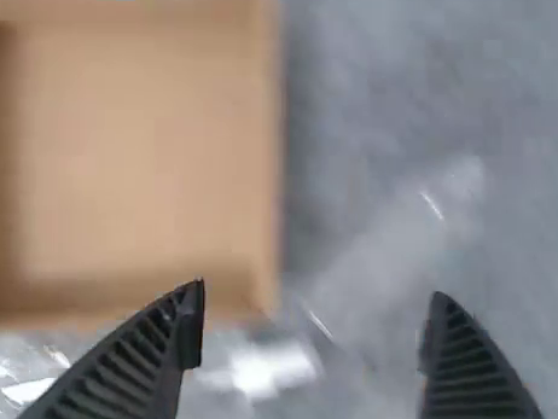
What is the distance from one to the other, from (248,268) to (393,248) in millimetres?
78

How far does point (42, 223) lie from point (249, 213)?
11.2 cm

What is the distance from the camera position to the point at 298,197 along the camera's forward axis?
0.964 feet

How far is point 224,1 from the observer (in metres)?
0.271

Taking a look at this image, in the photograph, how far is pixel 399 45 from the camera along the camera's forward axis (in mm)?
297

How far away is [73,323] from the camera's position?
27.8cm

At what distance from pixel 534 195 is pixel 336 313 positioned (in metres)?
0.121

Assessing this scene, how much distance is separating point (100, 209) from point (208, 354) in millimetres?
97

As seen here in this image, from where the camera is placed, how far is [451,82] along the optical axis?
29.7cm

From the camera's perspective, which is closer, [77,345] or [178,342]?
[178,342]

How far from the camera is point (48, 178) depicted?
28.9 centimetres

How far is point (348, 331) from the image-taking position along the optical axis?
0.295 metres

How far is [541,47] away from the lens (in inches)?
11.72

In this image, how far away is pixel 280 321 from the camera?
0.294m

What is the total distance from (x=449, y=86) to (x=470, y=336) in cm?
21.4

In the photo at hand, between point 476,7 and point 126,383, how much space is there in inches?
10.90

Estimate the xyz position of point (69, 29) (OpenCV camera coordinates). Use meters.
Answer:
(-0.111, -0.095, 0.286)

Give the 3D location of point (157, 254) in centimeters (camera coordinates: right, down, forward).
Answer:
(-6.5, 2.4, 29.2)

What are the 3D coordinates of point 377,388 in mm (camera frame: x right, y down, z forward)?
(52, 95, 296)

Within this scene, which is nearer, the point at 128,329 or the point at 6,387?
the point at 128,329

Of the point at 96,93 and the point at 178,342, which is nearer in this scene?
the point at 178,342
